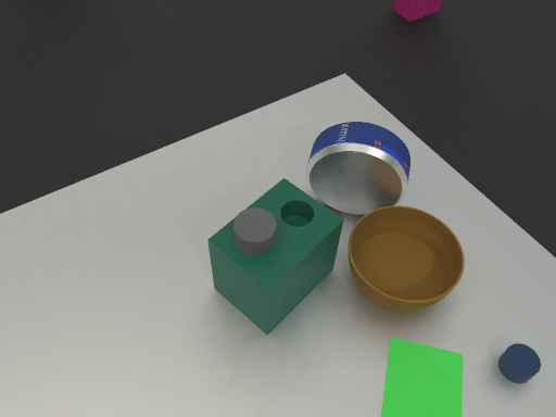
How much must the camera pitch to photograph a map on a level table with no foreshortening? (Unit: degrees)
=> 38
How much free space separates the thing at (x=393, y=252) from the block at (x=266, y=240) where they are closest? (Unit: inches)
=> 0.3
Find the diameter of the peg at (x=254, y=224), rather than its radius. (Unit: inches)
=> 1.1
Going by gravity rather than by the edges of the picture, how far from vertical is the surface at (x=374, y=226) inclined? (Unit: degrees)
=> 14
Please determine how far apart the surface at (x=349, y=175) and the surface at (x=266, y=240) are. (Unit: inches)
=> 4.5
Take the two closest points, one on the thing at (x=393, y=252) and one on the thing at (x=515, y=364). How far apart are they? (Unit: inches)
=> 2.2
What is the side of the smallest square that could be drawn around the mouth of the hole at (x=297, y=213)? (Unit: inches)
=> 1.0
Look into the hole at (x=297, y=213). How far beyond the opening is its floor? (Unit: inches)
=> 0.7
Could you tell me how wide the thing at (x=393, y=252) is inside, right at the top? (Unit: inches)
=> 3.4
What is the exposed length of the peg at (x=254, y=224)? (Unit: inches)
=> 0.6
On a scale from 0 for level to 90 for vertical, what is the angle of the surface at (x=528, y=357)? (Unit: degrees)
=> 0
